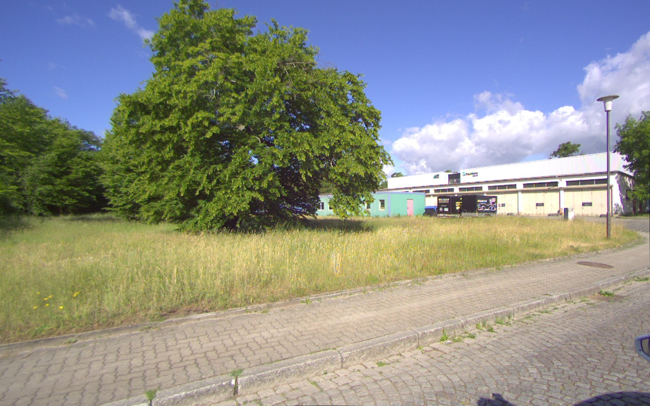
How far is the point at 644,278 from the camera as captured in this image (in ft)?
23.6

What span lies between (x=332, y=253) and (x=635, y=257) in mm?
8232

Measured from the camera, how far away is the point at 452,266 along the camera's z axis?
23.6ft

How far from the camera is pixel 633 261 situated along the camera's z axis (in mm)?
8477

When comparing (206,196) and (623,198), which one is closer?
(206,196)

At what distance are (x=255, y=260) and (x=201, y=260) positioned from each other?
3.80ft

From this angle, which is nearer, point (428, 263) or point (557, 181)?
point (428, 263)

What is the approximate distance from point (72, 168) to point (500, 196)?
62.4 m

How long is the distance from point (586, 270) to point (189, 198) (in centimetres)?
1680

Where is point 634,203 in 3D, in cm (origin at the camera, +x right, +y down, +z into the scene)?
(4267, -27, 4637)

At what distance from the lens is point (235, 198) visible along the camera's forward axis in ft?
42.4

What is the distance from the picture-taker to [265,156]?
13395mm

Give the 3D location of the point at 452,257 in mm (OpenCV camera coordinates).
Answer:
(2903, 1169, 7768)

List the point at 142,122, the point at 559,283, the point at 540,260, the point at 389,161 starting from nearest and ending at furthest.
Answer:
the point at 559,283, the point at 540,260, the point at 142,122, the point at 389,161

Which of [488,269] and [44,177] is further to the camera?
[44,177]

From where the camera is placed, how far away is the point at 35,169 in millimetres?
39416

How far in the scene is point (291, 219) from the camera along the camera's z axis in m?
18.8

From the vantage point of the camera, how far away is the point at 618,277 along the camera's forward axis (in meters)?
7.21

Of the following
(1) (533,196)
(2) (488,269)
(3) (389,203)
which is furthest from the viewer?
(1) (533,196)

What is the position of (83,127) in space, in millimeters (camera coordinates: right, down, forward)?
(-44869, -13763, 61328)

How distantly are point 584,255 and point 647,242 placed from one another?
5084 millimetres

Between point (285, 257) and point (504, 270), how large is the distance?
189 inches

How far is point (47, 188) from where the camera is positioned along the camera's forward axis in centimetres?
4054
